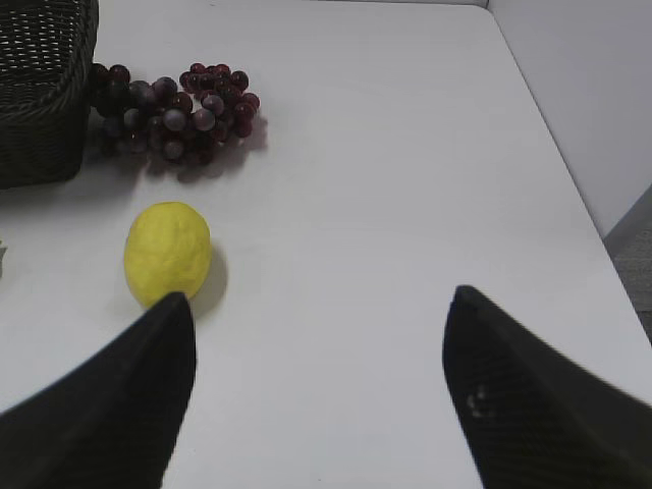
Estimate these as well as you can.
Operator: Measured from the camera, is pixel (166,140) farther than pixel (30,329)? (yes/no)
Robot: Yes
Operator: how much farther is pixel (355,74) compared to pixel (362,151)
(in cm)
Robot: 7.4
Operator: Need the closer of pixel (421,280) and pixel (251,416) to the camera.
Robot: pixel (251,416)
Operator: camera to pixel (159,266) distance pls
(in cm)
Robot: 32.8
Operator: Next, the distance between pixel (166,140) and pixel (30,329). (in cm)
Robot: 17.3
